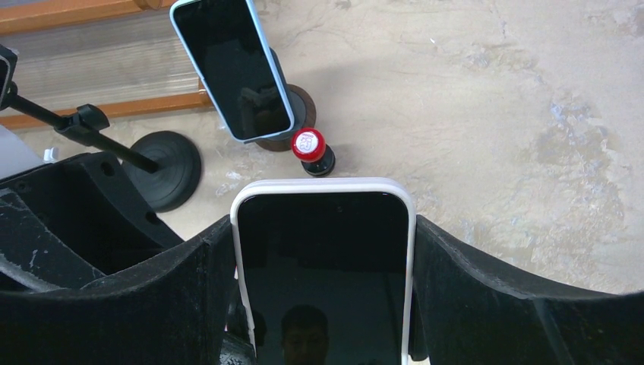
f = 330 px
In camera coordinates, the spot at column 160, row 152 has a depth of 43.3 cm.
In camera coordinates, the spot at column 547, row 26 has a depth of 40.8 cm.
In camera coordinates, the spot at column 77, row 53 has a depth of 51.5 cm.
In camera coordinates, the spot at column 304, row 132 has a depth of 34.5 cm.
